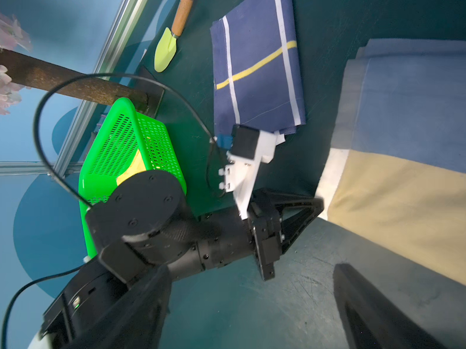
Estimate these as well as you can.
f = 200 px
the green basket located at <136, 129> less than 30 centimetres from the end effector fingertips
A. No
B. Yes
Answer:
A
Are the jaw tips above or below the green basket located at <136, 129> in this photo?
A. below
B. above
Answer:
A
